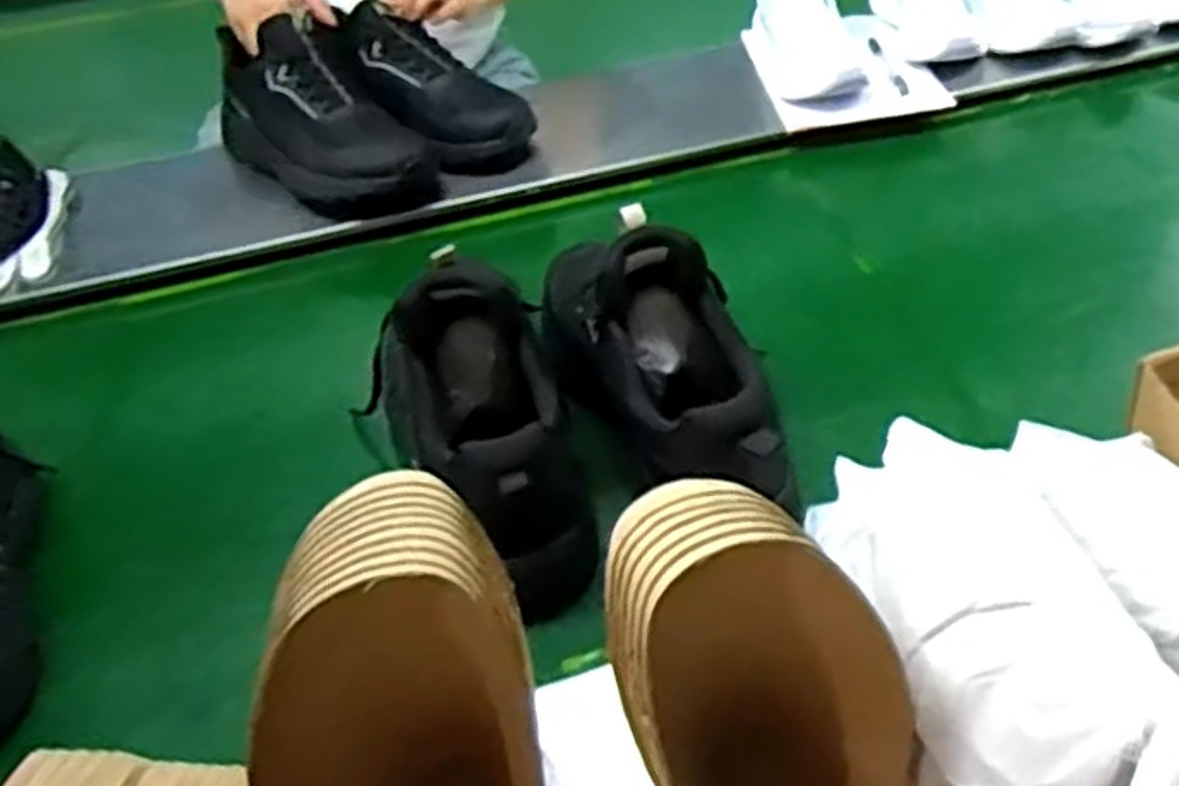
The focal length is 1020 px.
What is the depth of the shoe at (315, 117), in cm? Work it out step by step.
Edges: (220, 30), (399, 212)
Real size across the line of sight: about 26.6 cm
Apparent size = sqrt((399 - 220)^2 + (212 - 30)^2) = 255 px
Distance = focal length * real size / apparent size = 1020 * 26.6 / 255 = 106.4 cm
